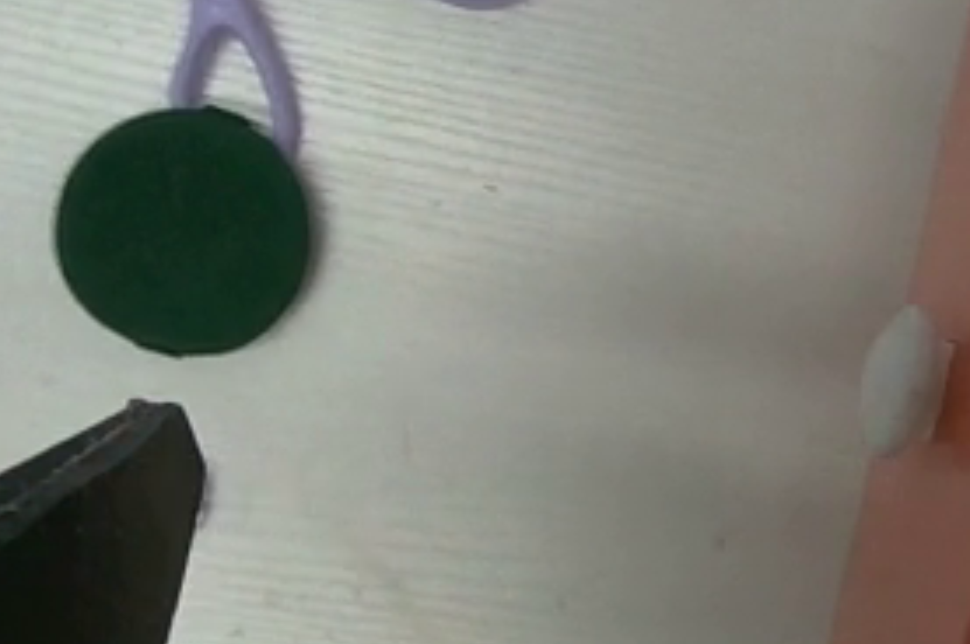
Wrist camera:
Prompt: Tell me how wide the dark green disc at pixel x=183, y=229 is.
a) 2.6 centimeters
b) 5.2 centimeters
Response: b) 5.2 centimeters

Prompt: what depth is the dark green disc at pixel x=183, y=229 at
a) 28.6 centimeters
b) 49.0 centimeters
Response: a) 28.6 centimeters

